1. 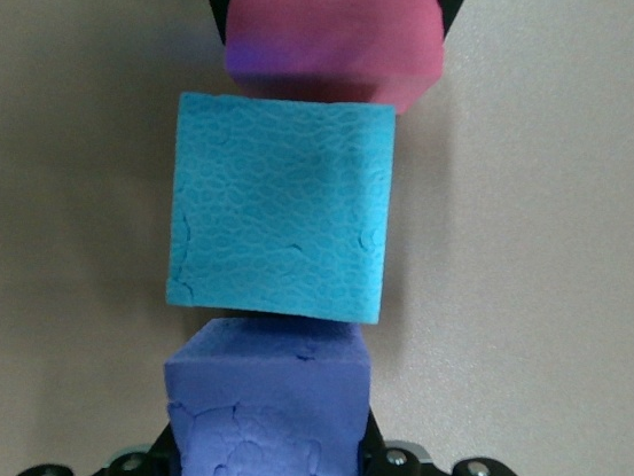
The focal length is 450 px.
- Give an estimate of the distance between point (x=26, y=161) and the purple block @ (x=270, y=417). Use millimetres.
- 154 mm.
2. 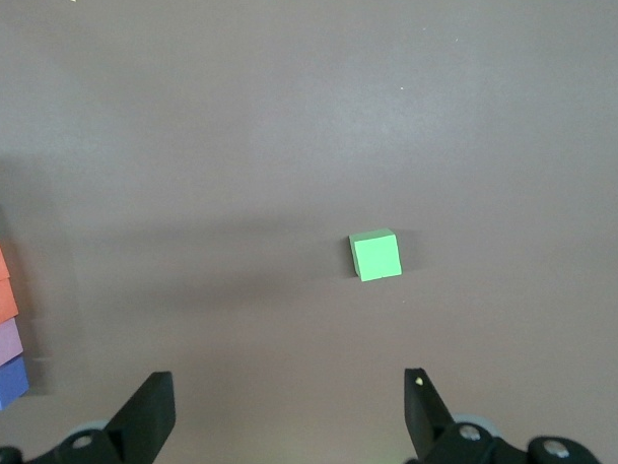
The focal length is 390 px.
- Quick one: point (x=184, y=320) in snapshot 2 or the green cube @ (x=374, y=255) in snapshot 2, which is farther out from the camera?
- Point (x=184, y=320) in snapshot 2.
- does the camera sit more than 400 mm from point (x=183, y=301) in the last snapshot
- Yes.
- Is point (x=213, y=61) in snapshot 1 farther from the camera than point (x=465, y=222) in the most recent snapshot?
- No.
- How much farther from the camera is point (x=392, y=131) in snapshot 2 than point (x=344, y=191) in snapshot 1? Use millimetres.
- 460 mm.
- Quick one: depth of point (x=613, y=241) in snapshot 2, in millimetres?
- 600 mm.
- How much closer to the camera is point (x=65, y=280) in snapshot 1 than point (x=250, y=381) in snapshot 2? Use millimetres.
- 469 mm.
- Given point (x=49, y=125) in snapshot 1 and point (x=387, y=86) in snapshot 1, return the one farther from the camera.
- Point (x=49, y=125) in snapshot 1.
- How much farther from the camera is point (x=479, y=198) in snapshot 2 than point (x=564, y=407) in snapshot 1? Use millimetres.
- 417 mm.
